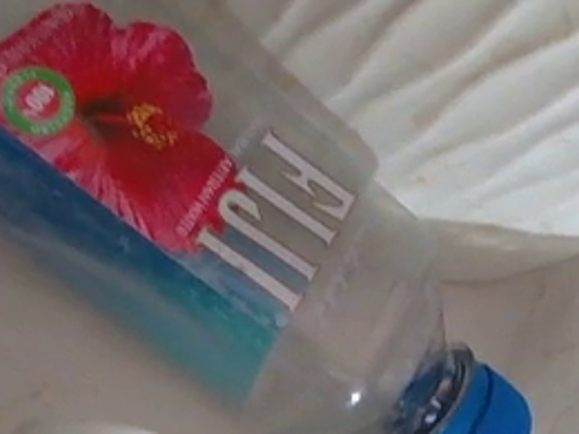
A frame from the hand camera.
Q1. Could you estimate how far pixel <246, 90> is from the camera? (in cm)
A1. Approximately 18.5 centimetres

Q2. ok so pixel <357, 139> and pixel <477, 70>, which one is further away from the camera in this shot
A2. Pixel <357, 139>

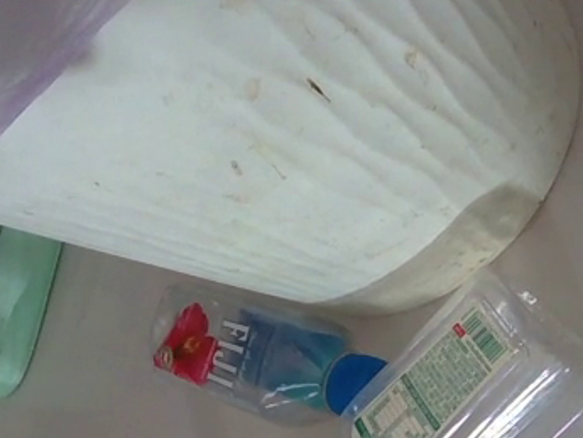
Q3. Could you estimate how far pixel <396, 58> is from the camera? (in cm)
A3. Approximately 20.3 centimetres

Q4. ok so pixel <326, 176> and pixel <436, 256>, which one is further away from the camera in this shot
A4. Pixel <436, 256>

